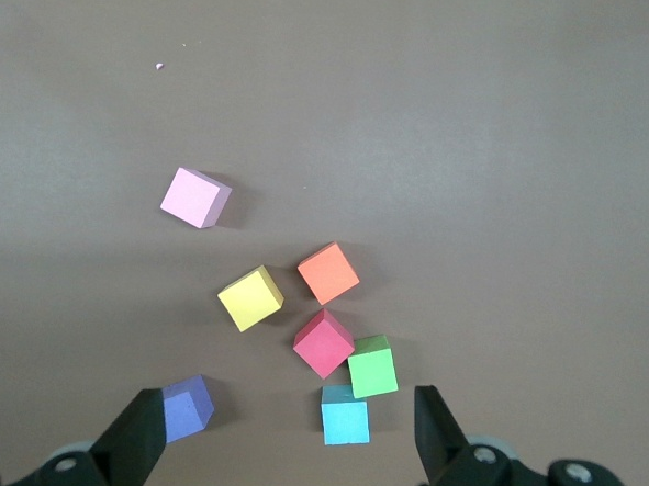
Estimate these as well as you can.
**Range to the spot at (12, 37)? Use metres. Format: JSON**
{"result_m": 0.59}

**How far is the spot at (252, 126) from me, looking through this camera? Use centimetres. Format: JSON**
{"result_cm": 60}

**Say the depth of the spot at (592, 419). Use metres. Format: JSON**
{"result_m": 0.63}

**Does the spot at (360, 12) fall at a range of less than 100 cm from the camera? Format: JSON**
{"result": true}

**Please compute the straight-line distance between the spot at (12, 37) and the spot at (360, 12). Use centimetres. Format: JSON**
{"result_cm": 50}

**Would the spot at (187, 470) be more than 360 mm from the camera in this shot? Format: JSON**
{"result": true}

